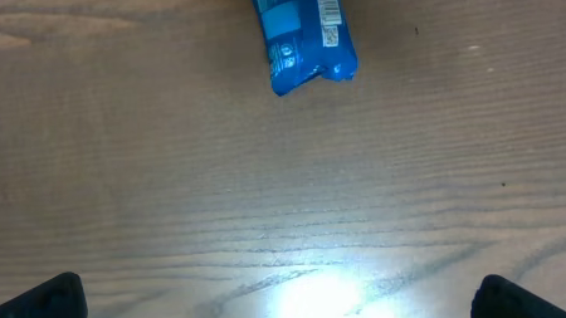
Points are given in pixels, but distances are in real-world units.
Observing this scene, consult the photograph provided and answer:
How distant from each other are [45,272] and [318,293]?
0.19 m

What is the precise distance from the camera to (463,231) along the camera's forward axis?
273 mm

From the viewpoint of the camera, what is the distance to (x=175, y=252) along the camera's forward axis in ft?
0.92

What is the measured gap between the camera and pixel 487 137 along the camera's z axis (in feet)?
0.88

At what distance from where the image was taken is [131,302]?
0.28 m

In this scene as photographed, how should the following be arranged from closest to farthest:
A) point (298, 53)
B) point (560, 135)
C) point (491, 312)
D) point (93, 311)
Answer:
point (491, 312), point (298, 53), point (560, 135), point (93, 311)

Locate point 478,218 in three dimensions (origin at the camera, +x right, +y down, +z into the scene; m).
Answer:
(0.129, 0.039, 0.272)

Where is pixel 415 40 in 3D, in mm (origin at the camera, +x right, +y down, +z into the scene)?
(86, -77, 264)

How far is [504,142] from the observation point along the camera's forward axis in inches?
10.52

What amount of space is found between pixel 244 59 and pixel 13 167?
0.18m

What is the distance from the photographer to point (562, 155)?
0.27 metres

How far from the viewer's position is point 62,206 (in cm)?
28.1

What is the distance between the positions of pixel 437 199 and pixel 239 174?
0.13 metres

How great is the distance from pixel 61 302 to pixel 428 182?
0.23m

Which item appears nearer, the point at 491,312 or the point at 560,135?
the point at 491,312

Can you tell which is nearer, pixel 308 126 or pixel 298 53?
pixel 298 53

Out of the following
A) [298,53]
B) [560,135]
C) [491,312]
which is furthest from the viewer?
[560,135]

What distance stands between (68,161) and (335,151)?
7.18 inches

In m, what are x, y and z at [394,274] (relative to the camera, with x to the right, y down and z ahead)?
(0.075, 0.078, 0.277)

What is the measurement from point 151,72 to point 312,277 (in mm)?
176

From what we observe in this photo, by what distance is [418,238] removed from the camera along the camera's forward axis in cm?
27.4

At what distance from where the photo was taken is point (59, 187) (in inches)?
11.00
